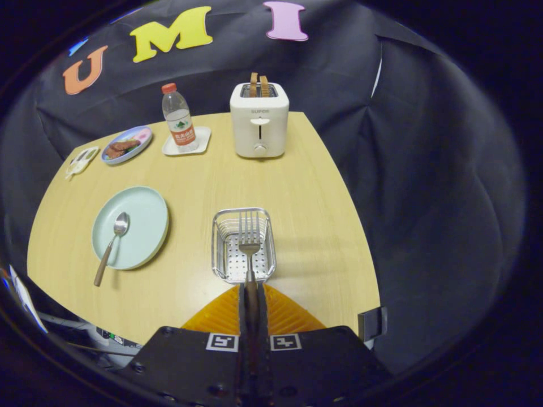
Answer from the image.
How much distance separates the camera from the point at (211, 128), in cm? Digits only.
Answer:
52.4
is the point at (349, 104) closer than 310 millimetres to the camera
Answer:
No.
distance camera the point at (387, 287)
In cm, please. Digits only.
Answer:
68.3
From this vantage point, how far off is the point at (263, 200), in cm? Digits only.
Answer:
36.7
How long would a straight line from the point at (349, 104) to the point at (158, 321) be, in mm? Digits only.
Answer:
1055
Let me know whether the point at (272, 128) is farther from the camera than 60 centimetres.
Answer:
No.
